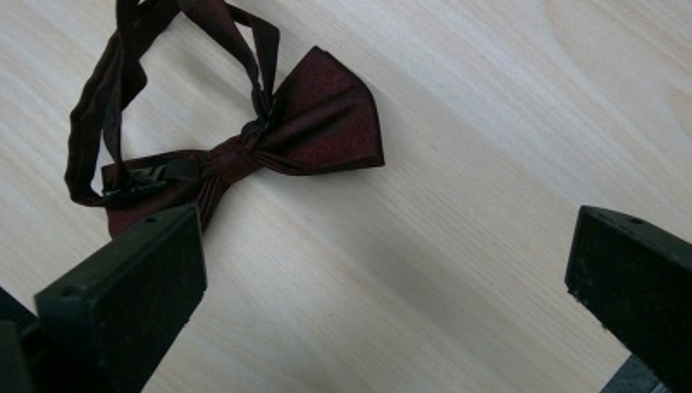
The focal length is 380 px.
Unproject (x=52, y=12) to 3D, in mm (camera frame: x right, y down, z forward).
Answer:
(-134, -84, 172)

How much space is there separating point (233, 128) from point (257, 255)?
58 mm

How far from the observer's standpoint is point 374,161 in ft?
0.465

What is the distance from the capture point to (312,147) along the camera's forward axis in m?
0.148

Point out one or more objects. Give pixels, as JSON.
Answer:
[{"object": "bow tie", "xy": [272, 135]}]

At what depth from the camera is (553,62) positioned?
0.160 m

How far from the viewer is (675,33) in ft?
0.515

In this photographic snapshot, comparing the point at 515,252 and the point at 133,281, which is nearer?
the point at 133,281

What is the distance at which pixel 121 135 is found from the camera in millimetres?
170

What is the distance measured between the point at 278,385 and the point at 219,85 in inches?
5.40

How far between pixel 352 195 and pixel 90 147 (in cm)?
11.6

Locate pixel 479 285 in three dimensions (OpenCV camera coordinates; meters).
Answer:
(0.059, 0.039, 0.163)

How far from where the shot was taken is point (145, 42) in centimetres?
16.7

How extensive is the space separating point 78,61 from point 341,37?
12.1cm

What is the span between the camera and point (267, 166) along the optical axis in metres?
0.151

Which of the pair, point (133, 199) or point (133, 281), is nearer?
point (133, 281)

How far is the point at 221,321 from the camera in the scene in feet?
0.556
